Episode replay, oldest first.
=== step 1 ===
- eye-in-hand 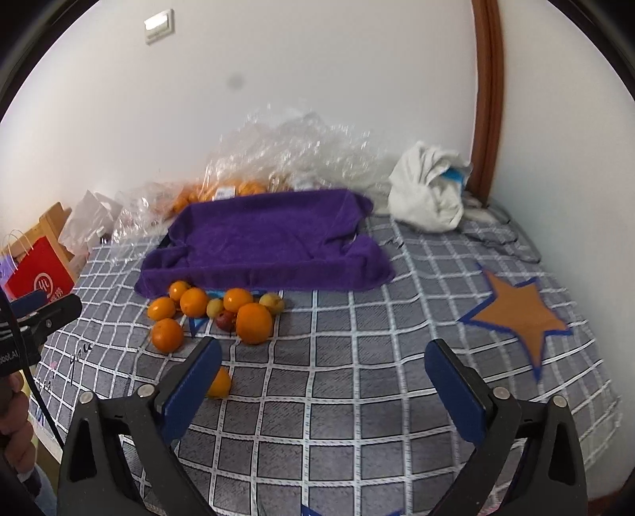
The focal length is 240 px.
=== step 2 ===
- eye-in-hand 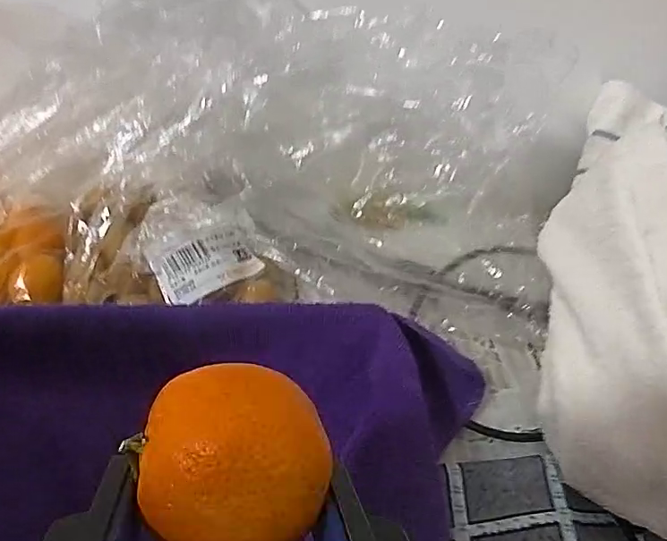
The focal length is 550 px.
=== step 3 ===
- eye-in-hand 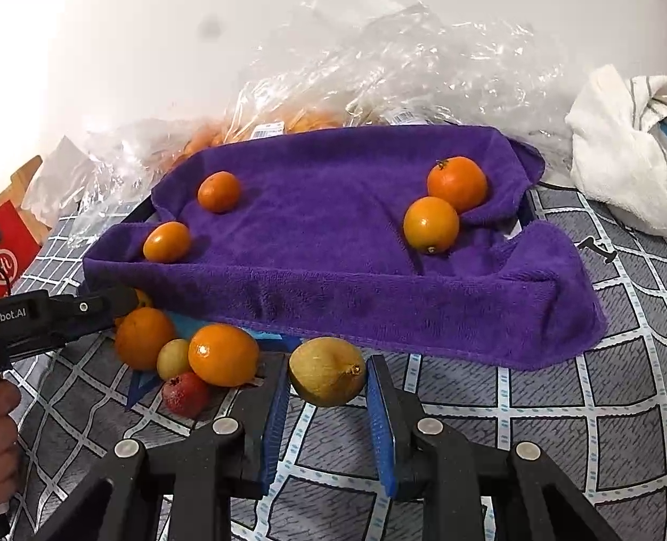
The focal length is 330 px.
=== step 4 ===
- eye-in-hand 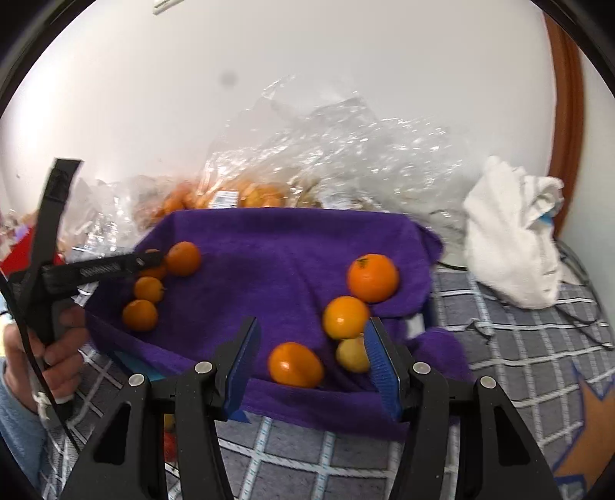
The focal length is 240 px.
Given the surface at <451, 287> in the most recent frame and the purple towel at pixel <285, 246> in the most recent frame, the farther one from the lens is the purple towel at pixel <285, 246> in the most recent frame.
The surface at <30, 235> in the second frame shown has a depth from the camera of 11in.
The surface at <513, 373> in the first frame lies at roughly 7in from the camera.
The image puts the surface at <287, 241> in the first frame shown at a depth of 15in.
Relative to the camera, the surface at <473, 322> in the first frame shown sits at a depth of 9in.
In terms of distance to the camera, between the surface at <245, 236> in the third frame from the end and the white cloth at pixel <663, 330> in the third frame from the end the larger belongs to the surface at <245, 236> in the third frame from the end.
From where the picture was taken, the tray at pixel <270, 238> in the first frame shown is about 15in away.
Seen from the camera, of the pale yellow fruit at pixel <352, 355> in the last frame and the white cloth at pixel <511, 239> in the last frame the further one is the white cloth.
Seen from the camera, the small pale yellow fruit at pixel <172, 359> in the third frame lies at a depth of 6in.
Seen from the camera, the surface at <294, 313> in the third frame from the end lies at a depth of 9in.
